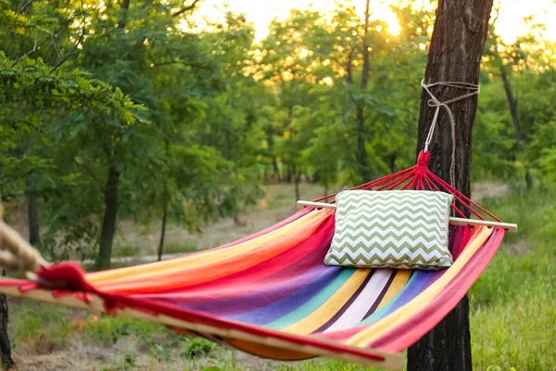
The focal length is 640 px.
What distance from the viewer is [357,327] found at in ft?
5.53

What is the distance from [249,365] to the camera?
3.94 m

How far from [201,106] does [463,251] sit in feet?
17.3

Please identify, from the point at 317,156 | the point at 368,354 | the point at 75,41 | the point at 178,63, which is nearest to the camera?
the point at 368,354

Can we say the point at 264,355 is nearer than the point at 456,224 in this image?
Yes

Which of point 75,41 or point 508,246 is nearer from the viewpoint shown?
point 75,41

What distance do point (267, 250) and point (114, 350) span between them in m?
2.14

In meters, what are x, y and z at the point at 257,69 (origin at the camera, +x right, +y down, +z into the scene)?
(-0.27, -1.51, 8.34)

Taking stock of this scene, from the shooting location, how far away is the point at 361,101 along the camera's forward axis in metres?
7.09

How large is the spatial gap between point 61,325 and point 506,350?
3114 millimetres

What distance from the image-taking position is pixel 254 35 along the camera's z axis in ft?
24.6

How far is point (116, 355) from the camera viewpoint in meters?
4.08

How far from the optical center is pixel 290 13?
26.8 feet

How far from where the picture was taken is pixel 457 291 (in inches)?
76.2

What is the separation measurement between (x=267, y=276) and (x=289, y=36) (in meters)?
5.86

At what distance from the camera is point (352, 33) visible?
279 inches

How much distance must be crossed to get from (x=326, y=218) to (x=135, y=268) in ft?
3.95

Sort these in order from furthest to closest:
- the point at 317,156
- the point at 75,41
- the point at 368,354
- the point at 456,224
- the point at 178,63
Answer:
1. the point at 317,156
2. the point at 178,63
3. the point at 75,41
4. the point at 456,224
5. the point at 368,354

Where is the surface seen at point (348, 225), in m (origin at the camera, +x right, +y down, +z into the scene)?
(0.32, 0.18, 2.89)

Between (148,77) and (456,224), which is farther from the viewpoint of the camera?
(148,77)

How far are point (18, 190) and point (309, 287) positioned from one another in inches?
177

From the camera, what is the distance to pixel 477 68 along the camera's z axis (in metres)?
3.01

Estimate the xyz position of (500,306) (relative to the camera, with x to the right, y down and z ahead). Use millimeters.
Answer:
(1562, 848, 4496)
